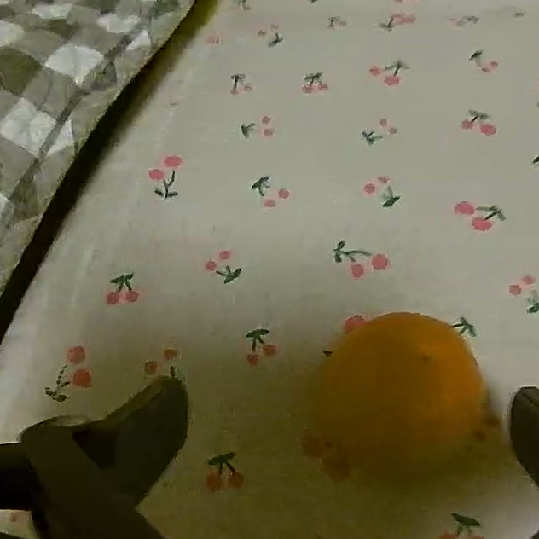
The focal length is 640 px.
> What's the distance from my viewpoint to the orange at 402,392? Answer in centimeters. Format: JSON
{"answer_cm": 14.4}
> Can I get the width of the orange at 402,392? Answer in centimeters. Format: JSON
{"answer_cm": 4.1}
